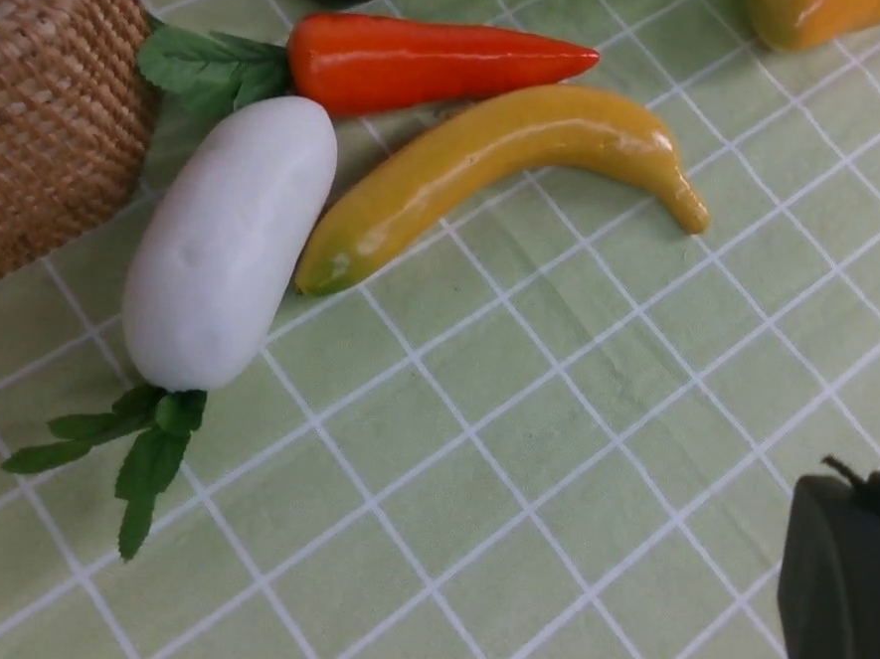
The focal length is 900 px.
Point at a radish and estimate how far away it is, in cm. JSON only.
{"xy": [238, 213], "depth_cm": 31.7}
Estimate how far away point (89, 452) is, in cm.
33.3
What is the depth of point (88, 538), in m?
0.322
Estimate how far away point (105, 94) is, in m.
0.307
